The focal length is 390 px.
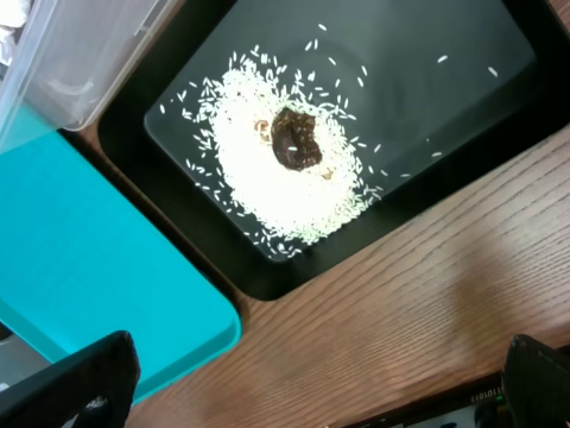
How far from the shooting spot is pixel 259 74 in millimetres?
267

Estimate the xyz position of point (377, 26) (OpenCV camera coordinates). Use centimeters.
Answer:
(5.6, -11.4, 23.0)

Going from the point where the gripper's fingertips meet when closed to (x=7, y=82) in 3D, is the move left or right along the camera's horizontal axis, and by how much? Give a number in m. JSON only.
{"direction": "left", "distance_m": 0.151}

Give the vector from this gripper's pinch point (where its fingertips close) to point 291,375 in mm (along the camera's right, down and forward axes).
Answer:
(0, 138, 320)

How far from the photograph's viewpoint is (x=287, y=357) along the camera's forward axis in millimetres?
403

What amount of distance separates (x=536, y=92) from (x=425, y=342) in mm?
226

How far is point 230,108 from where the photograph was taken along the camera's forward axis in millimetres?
285

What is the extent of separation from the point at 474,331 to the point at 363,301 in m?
0.097

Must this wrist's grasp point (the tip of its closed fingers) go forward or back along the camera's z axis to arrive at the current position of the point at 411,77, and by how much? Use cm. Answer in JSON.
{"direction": "forward", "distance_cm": 14.2}

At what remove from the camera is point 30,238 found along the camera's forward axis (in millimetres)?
432

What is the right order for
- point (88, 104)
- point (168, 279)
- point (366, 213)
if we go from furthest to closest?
1. point (168, 279)
2. point (88, 104)
3. point (366, 213)

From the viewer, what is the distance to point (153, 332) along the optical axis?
1.466 ft

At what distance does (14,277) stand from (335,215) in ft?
1.317

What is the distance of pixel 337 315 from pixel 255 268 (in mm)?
90

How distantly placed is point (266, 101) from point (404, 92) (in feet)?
0.312

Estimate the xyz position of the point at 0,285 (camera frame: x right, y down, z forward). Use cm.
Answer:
(-34.1, 8.7, 49.3)

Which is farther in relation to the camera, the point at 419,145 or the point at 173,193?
the point at 173,193

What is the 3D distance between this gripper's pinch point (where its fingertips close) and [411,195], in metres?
0.195

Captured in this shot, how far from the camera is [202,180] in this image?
0.326 m

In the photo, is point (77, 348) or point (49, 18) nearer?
point (49, 18)

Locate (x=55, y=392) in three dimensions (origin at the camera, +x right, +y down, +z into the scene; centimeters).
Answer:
(-4.0, 3.2, 7.1)

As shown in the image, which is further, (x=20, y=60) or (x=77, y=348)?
(x=77, y=348)

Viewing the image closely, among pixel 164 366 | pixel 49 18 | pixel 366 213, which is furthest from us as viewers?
pixel 164 366

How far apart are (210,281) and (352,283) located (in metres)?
0.130

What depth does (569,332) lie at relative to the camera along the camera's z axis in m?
0.288

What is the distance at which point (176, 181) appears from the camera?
324mm

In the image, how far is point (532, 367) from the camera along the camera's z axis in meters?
0.079
